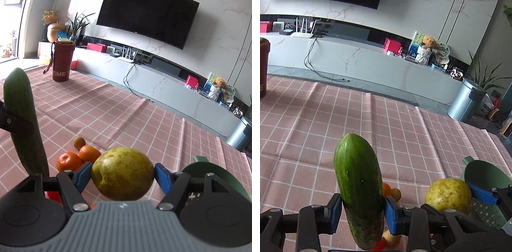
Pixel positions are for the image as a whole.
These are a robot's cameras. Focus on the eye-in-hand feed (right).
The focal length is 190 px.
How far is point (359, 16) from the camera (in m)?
1.439
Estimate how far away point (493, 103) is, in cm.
194.9
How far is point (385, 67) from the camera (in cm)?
157.8
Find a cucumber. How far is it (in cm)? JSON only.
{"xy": [360, 187], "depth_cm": 11.8}
